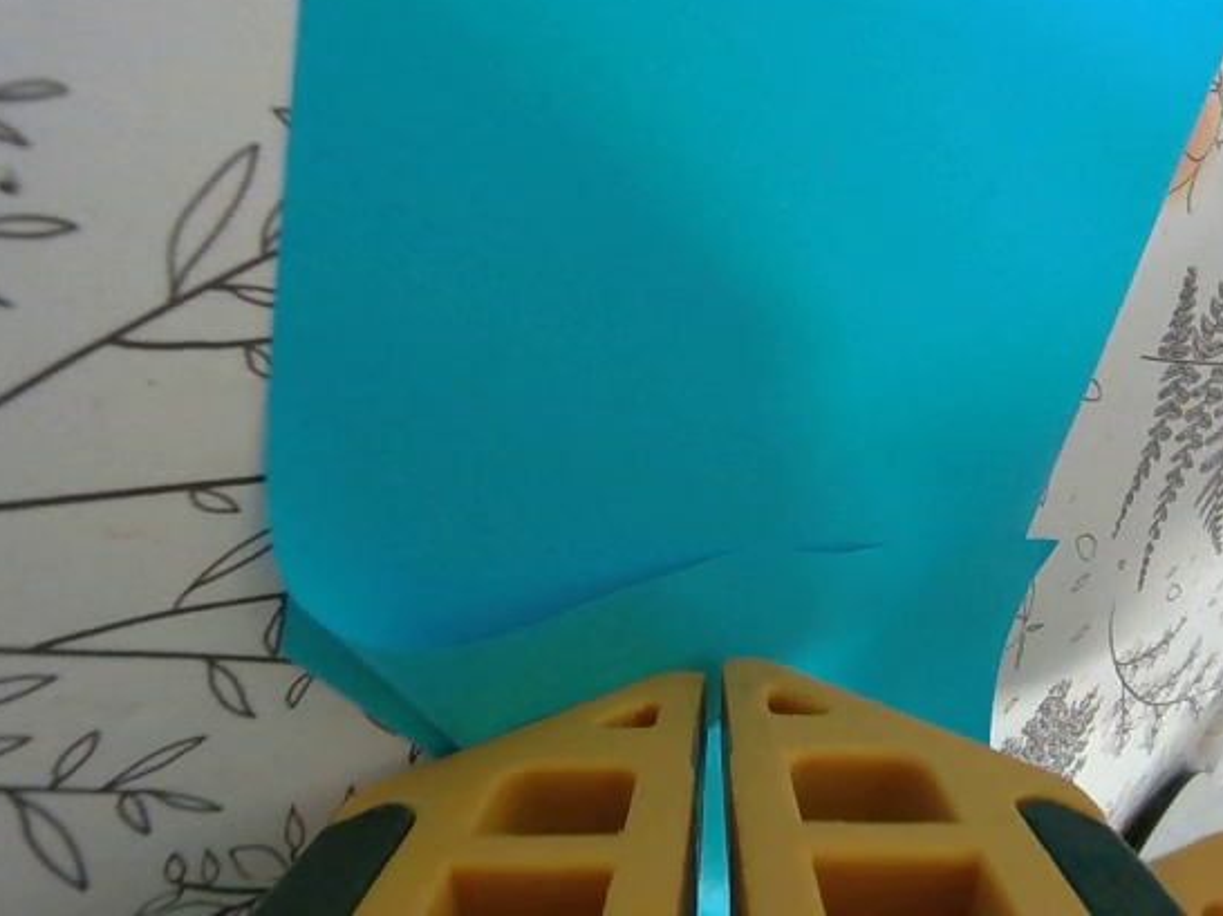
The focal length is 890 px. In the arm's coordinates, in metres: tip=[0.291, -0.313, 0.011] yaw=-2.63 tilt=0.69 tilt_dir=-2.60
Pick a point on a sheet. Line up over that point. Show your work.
Sheet: at (747, 290)
Spot straight below the gripper: (701, 698)
Offset right in the picture ≈ 0.004 m
Offset up in the picture ≈ 0.046 m
Picture right, in the arm's axes = (cos(yaw), sin(yaw)) = (cos(-2.63), sin(-2.63)) = (-0.872, -0.490)
Picture up, in the arm's axes = (-sin(yaw), cos(yaw)) = (0.490, -0.872)
Move = offset right · picture right + offset up · picture up = 0.004 · (-0.872, -0.490) + 0.046 · (0.490, -0.872) = (0.019, -0.042) m
Target = tip + move = (0.291, -0.313) + (0.019, -0.042) = (0.310, -0.355) m
Distance to move = √(0.019² + (-0.042)²) = 0.046 m
Lined up before the move (within 0.02 m)? 0.046 ≥ 0.02, so no
